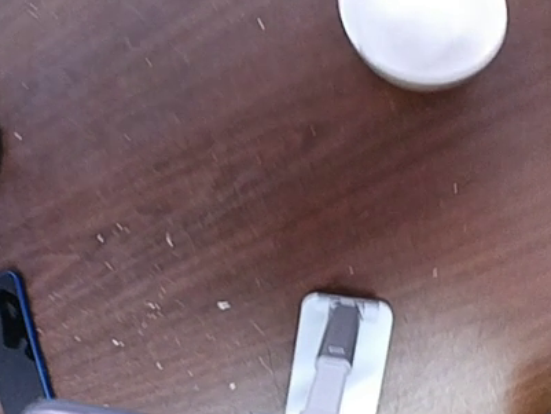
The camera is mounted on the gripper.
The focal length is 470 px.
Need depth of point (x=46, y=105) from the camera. 41.5 centimeters
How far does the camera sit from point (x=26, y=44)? 43.3 centimeters
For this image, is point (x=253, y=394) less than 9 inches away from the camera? nope
